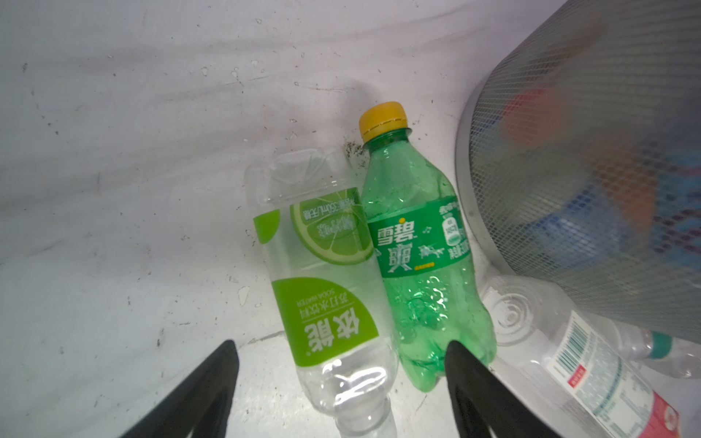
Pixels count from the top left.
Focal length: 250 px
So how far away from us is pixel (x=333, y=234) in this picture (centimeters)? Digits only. 12.2
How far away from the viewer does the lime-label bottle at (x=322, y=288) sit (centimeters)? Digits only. 11.8
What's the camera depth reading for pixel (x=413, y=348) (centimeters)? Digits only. 13.9
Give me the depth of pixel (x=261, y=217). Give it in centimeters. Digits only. 12.0
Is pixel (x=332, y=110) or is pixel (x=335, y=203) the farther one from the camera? pixel (x=332, y=110)
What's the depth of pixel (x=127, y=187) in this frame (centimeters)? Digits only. 15.1
